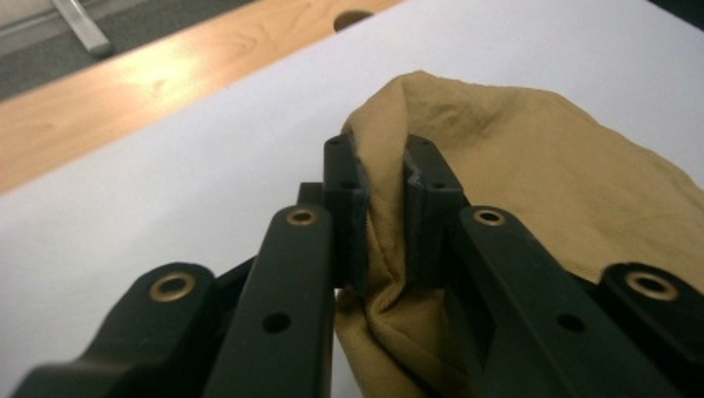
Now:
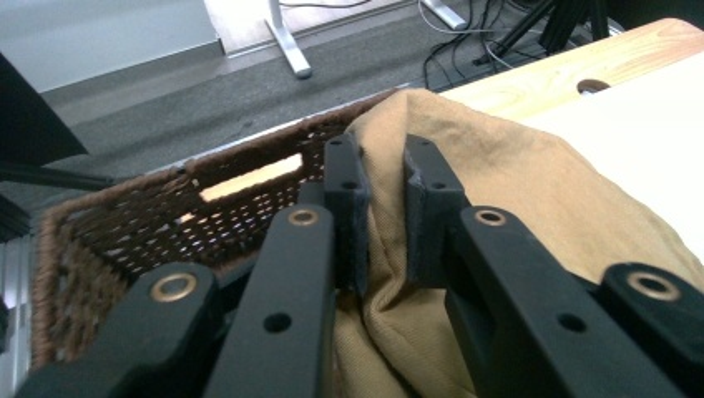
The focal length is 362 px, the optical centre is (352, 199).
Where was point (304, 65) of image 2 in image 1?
[100, 39]
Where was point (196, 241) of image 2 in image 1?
out of view
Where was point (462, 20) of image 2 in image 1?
out of view
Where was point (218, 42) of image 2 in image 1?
out of view
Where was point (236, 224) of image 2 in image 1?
out of view
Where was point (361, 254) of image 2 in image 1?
on the gripper
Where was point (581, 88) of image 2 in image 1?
[339, 24]
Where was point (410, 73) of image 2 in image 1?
hidden
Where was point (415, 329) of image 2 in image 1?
moved
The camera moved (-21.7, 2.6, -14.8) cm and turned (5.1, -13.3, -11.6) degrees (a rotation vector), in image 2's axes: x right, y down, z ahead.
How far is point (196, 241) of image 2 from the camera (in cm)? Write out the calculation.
In image 1: out of view, so can't triangulate
Estimated depth ≈ 30.6 cm
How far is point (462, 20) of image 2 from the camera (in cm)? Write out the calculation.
In image 1: out of view, so can't triangulate
Estimated depth ≈ 167.4 cm
